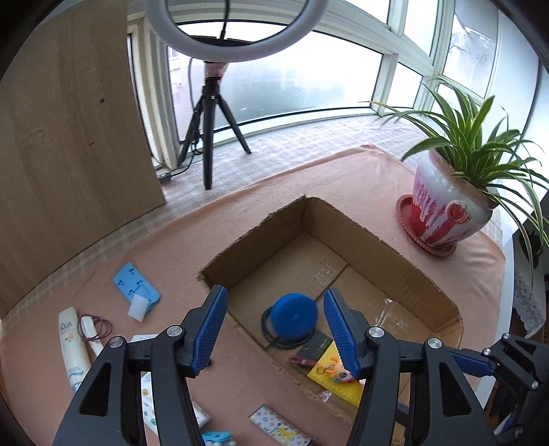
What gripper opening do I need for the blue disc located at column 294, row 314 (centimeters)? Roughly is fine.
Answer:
I'd say 5cm.
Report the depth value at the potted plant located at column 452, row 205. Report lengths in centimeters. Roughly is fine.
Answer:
It's roughly 20cm from the lens.
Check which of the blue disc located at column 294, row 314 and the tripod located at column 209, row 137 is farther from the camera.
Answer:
Farther: the tripod
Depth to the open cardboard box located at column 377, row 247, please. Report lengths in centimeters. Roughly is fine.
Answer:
It's 21cm away.
